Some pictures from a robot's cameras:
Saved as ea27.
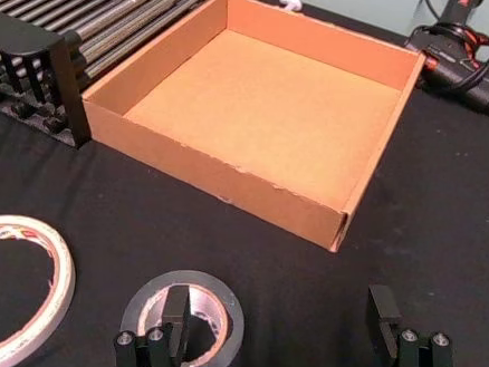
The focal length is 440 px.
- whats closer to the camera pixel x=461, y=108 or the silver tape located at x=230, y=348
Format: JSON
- {"result": "silver tape located at x=230, y=348"}
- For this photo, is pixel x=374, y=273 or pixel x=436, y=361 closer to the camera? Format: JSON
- {"result": "pixel x=436, y=361"}
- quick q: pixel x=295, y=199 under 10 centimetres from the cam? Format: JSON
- {"result": false}
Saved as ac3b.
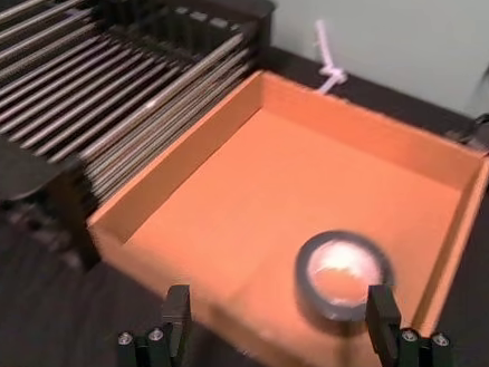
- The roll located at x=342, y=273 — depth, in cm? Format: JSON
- {"result_cm": 28.7}
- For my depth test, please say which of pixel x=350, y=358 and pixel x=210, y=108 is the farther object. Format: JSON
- {"result": "pixel x=210, y=108"}
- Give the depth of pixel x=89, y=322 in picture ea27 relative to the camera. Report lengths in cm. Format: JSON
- {"result_cm": 24.1}
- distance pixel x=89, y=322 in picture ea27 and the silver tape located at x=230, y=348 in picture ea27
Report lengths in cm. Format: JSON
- {"result_cm": 8.1}
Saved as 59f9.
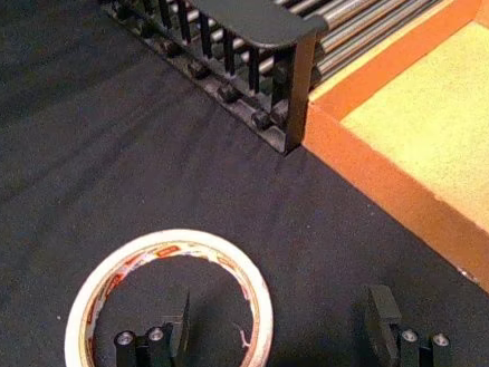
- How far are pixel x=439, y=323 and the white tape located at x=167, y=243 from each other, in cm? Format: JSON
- {"result_cm": 13.7}
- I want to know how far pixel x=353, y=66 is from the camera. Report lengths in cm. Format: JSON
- {"result_cm": 25.2}
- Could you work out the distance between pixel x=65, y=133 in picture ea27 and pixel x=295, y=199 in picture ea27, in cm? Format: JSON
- {"result_cm": 18.5}
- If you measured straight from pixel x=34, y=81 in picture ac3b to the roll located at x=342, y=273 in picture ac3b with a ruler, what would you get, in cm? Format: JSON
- {"result_cm": 33.3}
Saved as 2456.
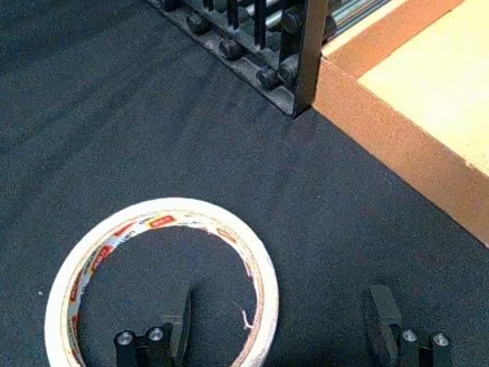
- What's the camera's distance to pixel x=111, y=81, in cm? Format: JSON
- {"result_cm": 25.9}
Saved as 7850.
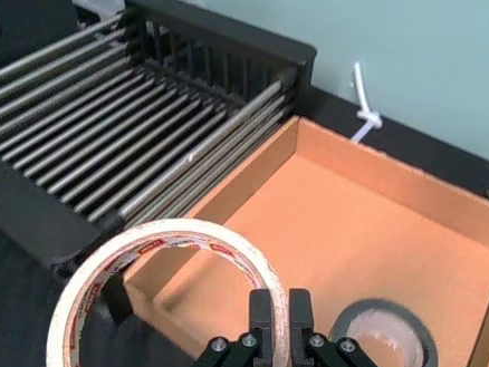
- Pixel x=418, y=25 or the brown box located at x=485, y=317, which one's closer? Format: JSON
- {"result": "brown box located at x=485, y=317"}
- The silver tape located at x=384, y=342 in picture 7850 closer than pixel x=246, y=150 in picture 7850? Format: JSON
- {"result": true}
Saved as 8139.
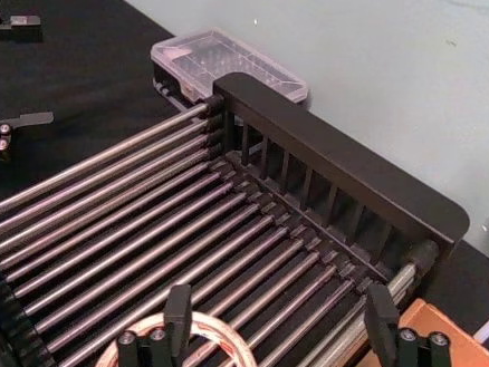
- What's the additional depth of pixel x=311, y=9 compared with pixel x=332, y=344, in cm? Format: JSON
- {"result_cm": 16.9}
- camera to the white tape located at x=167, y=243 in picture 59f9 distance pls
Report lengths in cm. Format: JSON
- {"result_cm": 22.5}
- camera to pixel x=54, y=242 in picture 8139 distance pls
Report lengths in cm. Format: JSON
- {"result_cm": 31.7}
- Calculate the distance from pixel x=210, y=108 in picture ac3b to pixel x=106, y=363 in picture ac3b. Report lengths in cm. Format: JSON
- {"result_cm": 20.1}
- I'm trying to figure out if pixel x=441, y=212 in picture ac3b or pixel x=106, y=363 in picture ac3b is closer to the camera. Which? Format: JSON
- {"result": "pixel x=106, y=363 in picture ac3b"}
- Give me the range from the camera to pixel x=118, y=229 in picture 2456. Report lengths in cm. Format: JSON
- {"result_cm": 19.9}
